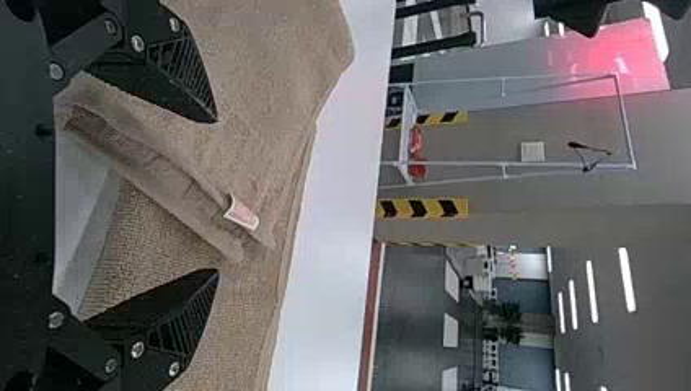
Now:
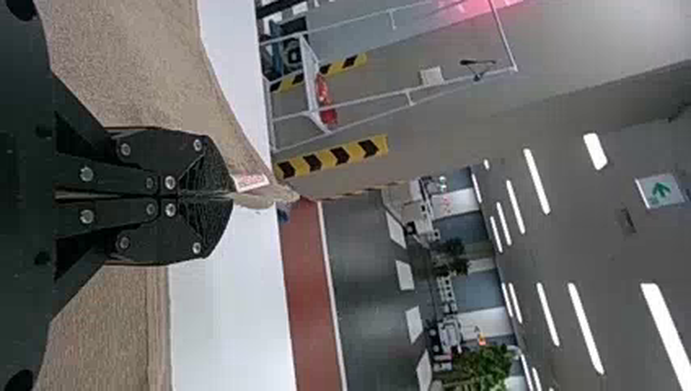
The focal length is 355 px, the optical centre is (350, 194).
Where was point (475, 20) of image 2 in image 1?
[591, 102]
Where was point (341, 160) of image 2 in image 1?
[417, 213]
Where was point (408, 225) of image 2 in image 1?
[466, 279]
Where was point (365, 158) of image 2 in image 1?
[442, 218]
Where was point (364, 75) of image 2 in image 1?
[461, 134]
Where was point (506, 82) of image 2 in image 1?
[618, 176]
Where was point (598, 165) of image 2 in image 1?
out of view
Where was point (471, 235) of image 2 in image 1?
[532, 304]
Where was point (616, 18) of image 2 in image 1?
out of view
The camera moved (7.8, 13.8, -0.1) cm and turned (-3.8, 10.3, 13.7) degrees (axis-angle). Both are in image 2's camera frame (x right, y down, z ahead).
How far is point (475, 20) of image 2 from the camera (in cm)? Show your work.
In image 1: (591, 102)
Lens distortion: small
With the camera's turn undone = (591, 102) rotated by (3.8, -10.3, -13.7) degrees = (484, 42)
Parallax in y = 42 − 20 = 22 px
Pixels from centre = 42 − 194 = -152 px
Depth = (focal length × move down − pixels from centre × move ahead) / parallax = (355 × 13.8 − (-152) × (-0.1)) / 22 = (4899 − 15.2) / 22 = 4883.8 / 22 = 222.0 cm
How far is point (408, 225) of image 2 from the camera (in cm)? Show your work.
In image 1: (466, 279)
Lens distortion: small
With the camera's turn undone = (466, 279) rotated by (3.8, -10.3, -13.7) degrees = (411, 231)
Parallax in y = 231 − 225 = 6 px, too small to triangulate
Depth ≈ 872.3 cm
